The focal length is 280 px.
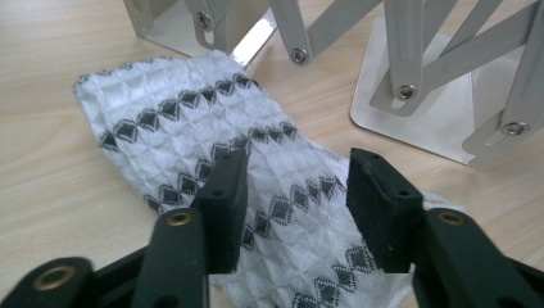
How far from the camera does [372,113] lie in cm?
18.8

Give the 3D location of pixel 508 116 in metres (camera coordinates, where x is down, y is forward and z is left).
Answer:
(-0.018, 0.133, -0.114)

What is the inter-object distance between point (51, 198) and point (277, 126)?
4.66 inches

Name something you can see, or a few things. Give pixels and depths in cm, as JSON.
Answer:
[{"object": "white waffle-weave cloth", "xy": [191, 139], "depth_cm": 12.7}]

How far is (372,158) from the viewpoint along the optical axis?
91 mm

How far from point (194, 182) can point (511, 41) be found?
142 mm

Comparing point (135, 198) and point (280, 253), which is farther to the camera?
point (135, 198)

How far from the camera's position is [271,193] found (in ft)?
0.384

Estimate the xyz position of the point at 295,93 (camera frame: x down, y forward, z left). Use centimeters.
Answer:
(-4.2, 19.2, -1.6)

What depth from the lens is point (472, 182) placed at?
0.169 meters

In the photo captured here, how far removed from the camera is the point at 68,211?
13.5 centimetres

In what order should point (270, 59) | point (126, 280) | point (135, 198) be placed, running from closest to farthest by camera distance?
point (126, 280) → point (135, 198) → point (270, 59)

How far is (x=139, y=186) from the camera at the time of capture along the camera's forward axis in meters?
0.127

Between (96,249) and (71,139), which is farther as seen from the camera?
(71,139)

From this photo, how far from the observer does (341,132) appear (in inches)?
7.01

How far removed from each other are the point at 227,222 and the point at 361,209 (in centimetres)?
4.4

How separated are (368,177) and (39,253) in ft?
0.476

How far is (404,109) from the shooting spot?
6.13 inches
